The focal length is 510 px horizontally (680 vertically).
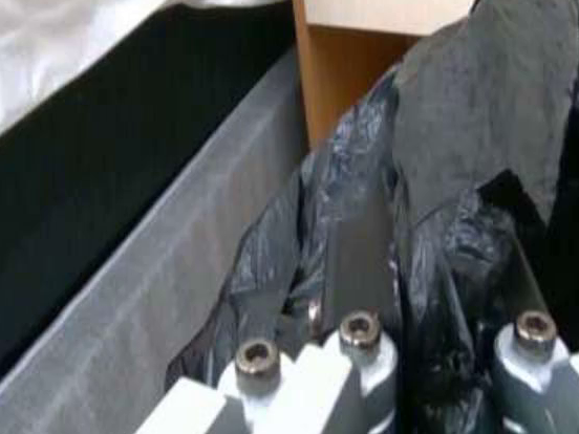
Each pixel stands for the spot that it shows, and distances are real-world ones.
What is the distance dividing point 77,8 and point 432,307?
0.32 metres

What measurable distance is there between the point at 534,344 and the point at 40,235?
0.39 meters

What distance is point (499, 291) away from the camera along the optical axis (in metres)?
0.10

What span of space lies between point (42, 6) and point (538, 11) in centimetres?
30.2

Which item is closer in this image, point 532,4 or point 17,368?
point 532,4

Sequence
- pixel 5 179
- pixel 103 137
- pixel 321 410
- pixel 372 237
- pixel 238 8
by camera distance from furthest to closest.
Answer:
1. pixel 238 8
2. pixel 103 137
3. pixel 5 179
4. pixel 372 237
5. pixel 321 410

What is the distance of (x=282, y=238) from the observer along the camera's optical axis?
0.14 meters

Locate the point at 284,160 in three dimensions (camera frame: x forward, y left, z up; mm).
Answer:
(664, 3, 54)

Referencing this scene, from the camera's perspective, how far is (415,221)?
0.11m

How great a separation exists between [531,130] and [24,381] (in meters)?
0.39

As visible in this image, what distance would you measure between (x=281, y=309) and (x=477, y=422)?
50 millimetres

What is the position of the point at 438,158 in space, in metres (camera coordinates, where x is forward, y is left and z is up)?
(0.116, -0.035, 0.010)

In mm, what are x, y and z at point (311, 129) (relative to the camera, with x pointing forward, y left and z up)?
(577, -26, 74)

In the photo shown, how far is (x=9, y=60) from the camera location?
0.33 metres

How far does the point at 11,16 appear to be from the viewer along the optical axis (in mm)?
322

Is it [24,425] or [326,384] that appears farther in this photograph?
[24,425]

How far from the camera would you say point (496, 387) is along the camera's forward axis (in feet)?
0.30

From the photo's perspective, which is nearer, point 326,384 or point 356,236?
point 326,384

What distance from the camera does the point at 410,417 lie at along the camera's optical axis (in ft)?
0.32

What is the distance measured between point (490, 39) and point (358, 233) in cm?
5.6

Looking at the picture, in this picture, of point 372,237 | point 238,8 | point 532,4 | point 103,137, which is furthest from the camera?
point 238,8

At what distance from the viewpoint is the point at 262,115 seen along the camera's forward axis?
2.010 ft

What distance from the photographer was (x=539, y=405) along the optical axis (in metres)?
0.08
